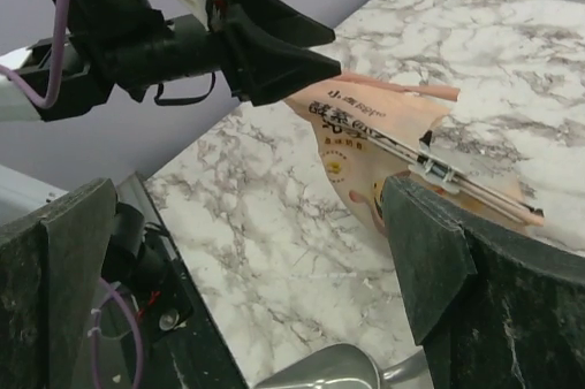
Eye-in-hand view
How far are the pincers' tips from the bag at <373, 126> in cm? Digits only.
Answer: 32.8
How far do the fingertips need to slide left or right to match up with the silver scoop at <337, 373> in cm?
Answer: right 7.7
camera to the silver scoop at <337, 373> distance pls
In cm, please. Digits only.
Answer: 46.0
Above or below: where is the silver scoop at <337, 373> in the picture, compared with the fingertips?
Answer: below
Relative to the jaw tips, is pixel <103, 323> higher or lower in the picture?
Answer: lower
